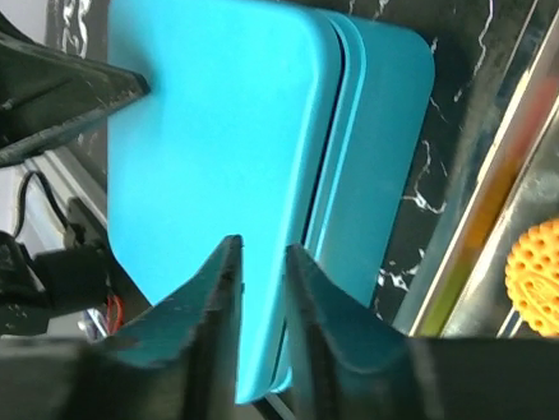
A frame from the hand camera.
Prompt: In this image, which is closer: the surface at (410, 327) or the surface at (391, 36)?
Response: The surface at (391, 36)

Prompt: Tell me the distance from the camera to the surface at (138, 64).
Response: 11.0 inches

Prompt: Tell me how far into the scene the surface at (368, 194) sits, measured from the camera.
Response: 8.8 inches

